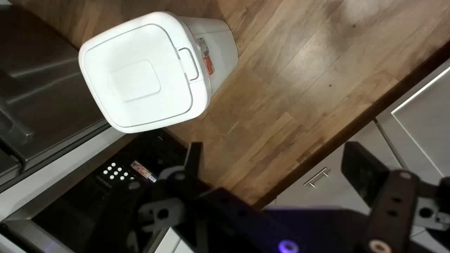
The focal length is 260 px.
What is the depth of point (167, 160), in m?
1.389
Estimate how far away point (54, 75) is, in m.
1.230
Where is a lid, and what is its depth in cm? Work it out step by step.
Position in the image: (135, 76)
Edge pixels: (118, 33), (153, 121)
Size in the image = √((153 - 118)² + (121 - 33)²) = 95 px
Physical size ≈ 26.9 cm
Distance = focal length · physical size / size in the image = 260 · 26.9 / 95 = 73.6 cm
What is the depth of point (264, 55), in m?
1.201
